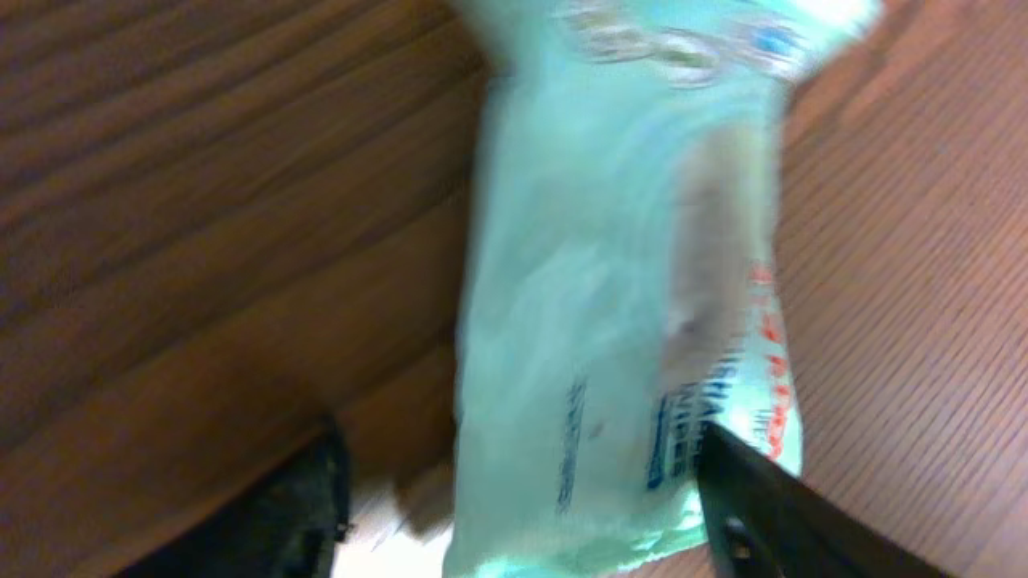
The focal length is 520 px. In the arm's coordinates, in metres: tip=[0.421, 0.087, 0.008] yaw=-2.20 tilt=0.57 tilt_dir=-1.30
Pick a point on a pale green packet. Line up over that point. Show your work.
Pale green packet: pixel (611, 241)
Where the gripper would land: (508, 477)
Gap right in the picture: about 0.016 m
Gap up in the picture: about 0.043 m
Picture right, in the arm's axes = (cos(yaw), sin(yaw)) = (cos(-2.20), sin(-2.20)) = (-0.589, -0.808)
Picture up, in the arm's axes = (-sin(yaw), cos(yaw)) = (0.808, -0.589)
Move = gap right * picture right + gap up * picture up = 0.016 * (-0.589, -0.808) + 0.043 * (0.808, -0.589) = (0.025, -0.038) m
New position = tip + move = (0.421, 0.087) + (0.025, -0.038) = (0.446, 0.049) m
Length of the move = sqrt(0.025^2 + (-0.038)^2) = 0.045 m
Lined up before moving (within 0.02 m)? 0.045 >= 0.02, so no
